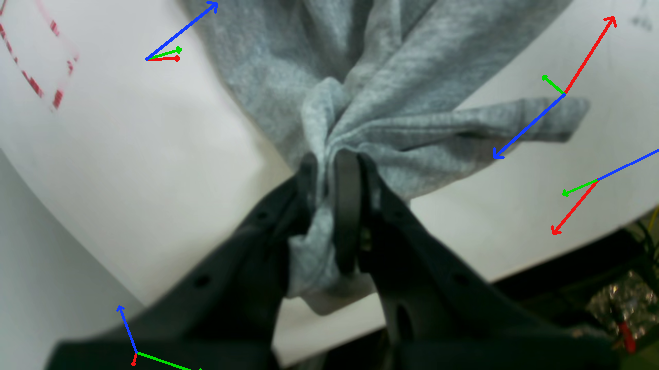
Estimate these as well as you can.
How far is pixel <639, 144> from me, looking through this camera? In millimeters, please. 141 mm
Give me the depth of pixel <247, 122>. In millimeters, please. 216 mm
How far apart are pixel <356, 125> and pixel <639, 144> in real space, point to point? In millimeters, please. 148 mm
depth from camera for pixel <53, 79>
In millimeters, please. 277 mm
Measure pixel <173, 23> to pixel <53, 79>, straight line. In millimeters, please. 180 mm
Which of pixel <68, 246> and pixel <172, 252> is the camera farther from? pixel <68, 246>
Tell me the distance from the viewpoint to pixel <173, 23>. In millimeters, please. 205 mm
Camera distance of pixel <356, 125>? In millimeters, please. 125 mm
